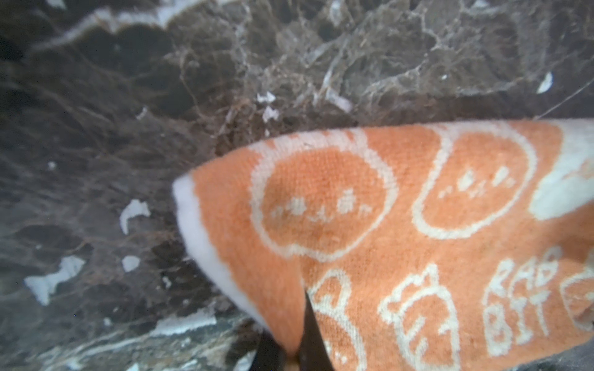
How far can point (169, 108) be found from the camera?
2.54 inches

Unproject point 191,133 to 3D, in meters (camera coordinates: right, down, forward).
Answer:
(-0.032, -0.016, 0.068)

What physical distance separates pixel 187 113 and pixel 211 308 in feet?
0.246

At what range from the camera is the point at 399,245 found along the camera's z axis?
83mm

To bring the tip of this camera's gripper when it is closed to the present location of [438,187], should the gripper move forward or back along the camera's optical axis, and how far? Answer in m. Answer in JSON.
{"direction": "back", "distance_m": 0.022}

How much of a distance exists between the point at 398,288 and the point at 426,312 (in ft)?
0.076

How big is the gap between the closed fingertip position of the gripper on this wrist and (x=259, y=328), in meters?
0.020

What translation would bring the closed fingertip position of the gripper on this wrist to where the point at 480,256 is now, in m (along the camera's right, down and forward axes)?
(0.090, -0.020, 0.002)

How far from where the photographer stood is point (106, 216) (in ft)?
0.228

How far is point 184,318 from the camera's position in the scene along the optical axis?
8.8 cm

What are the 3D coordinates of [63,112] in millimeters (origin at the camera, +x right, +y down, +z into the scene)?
(-64, -19, 59)

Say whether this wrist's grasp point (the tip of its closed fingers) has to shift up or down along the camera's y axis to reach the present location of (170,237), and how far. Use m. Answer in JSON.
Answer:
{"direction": "up", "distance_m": 0.033}

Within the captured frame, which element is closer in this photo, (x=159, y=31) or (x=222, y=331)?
(x=159, y=31)

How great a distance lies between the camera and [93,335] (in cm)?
8.1

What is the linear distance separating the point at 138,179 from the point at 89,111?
0.071 feet

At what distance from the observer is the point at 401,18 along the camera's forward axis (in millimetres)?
72

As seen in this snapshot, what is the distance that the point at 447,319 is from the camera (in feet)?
0.336

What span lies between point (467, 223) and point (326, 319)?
0.069m

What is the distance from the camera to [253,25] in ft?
0.207

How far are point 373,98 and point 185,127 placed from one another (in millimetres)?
67

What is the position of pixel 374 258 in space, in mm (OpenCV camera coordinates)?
(34, 27, 83)

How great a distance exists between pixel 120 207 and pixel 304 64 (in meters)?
0.076

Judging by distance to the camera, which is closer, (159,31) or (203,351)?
(159,31)

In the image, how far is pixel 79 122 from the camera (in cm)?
6.0
